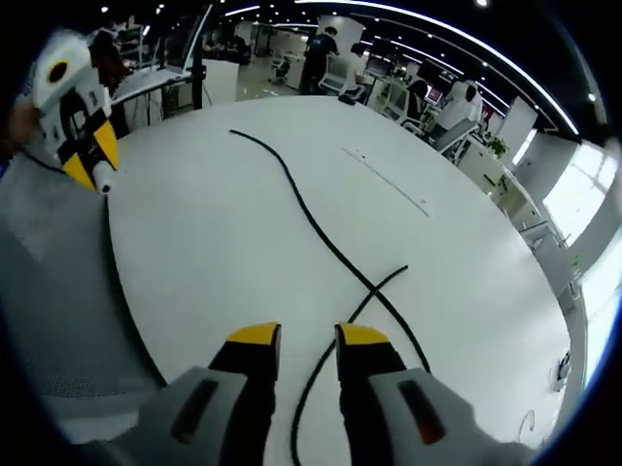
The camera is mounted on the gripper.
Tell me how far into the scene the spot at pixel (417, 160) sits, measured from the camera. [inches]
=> 25.2
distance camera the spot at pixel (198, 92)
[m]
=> 0.554
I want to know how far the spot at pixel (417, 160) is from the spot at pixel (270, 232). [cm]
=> 61.9
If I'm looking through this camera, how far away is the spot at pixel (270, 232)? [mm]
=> 306
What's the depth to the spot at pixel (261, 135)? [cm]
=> 48.3
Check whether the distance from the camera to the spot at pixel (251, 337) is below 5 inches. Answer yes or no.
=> yes
